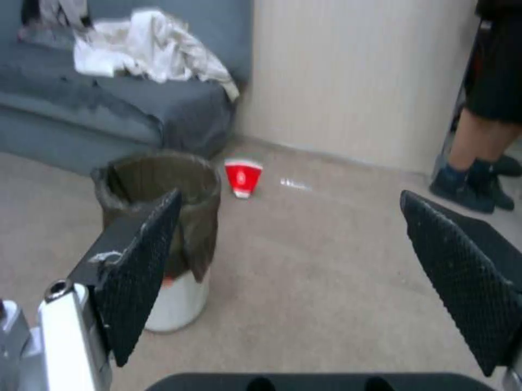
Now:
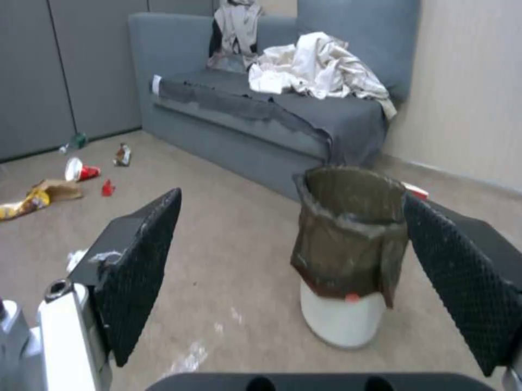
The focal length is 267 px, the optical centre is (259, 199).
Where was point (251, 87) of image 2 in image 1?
[76, 68]
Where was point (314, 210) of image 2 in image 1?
[108, 204]
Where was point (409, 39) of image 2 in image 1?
[244, 25]
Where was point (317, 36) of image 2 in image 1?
[152, 16]
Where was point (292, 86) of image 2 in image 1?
[126, 68]
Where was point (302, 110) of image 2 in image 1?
[133, 94]
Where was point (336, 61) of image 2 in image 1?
[174, 43]
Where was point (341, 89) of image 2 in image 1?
[183, 72]
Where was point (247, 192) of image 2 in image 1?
[80, 191]
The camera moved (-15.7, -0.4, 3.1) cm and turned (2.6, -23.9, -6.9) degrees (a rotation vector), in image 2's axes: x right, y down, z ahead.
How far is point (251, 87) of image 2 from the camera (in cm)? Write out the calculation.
In image 1: (76, 68)
Lens distortion: small, but non-square pixels can throw off triangulation
Depth ≈ 127.0 cm
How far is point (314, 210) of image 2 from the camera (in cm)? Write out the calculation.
In image 1: (108, 204)
Lens distortion: small
Without the rotation = (108, 204) rotated by (-2.6, 23.9, 6.9) degrees = (232, 205)
Shift in x = 232 - 314 = -82 px
Pixels from centre = 232 - 259 = -27 px
Depth = (focal length · move right - pixels from centre · move ahead) / shift = (267 · (-15.7) - (-27) · 3.1) / (-82) = (-4191.9 - (-83.7)) / (-82) = -4108.2 / (-82) = 50.1 cm
